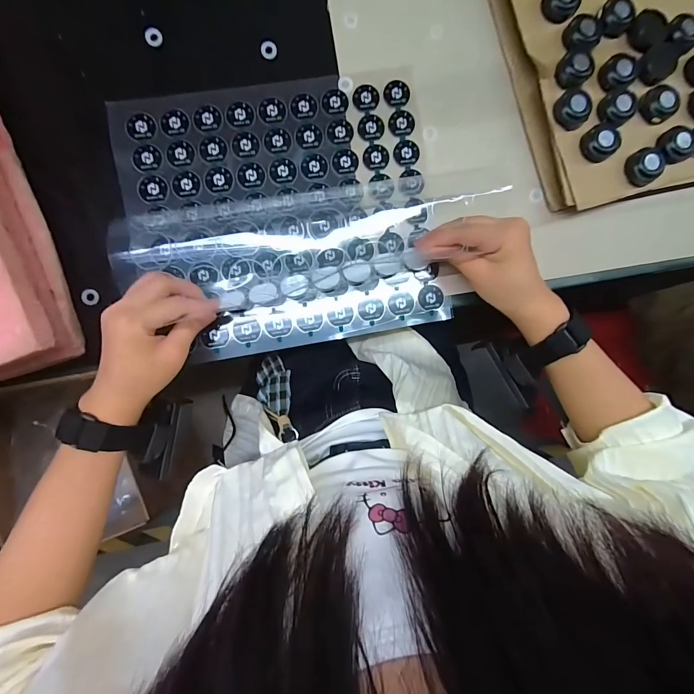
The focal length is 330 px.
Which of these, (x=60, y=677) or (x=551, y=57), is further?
(x=551, y=57)

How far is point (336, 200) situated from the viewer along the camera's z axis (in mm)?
311

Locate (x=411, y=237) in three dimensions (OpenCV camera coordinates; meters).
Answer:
(0.062, -0.103, 0.317)

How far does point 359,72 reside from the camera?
310 mm

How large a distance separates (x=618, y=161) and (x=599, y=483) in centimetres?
28.4

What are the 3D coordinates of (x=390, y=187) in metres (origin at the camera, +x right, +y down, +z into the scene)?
(0.041, -0.149, 0.314)

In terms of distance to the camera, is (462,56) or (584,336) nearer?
(584,336)

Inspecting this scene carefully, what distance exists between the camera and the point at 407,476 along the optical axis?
8.55 inches

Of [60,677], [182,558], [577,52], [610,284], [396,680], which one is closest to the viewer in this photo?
[396,680]

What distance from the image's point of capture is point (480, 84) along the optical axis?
0.315m

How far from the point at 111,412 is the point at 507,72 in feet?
1.501

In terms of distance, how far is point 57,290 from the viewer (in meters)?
0.277

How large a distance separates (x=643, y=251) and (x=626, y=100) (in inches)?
7.69

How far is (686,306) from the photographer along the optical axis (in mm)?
512

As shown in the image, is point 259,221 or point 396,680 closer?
point 396,680

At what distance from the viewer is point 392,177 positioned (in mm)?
313

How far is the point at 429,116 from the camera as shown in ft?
1.033

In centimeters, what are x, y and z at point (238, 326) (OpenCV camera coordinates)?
(-10.0, -1.9, 30.8)

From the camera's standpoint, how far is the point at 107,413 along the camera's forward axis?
0.833ft

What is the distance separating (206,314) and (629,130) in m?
0.418

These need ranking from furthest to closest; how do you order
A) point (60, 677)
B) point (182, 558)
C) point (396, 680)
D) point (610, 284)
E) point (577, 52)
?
1. point (610, 284)
2. point (577, 52)
3. point (182, 558)
4. point (60, 677)
5. point (396, 680)

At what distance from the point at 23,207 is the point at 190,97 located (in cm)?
16.8

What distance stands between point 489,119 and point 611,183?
0.127 meters
